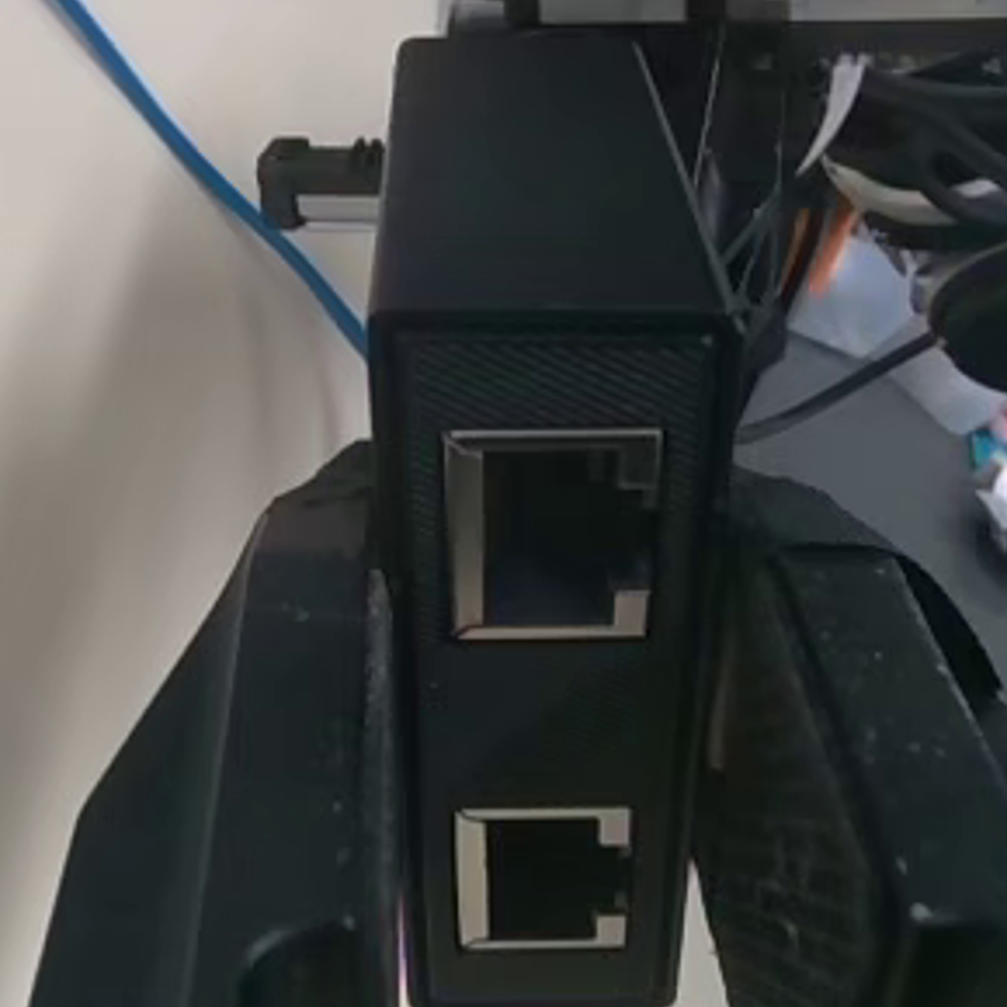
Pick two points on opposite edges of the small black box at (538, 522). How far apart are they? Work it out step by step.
Physical size ≈ 1.9 cm
Edge pixels: (380, 522), (713, 522)
Size in pixels = 713 - 380 = 333 px
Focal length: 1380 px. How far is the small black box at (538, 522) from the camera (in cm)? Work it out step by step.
Distance from the camera = focal length × physical size / size in pixels = 1380 × 1.9 / 333 = 7.9 cm
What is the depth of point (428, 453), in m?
0.079
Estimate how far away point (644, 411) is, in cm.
7.6
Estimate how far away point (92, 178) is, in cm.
34.0
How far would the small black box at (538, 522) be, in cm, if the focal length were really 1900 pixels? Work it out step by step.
Distance from the camera = focal length × physical size / size in pixels = 1900 × 1.9 / 333 = 10.8 cm
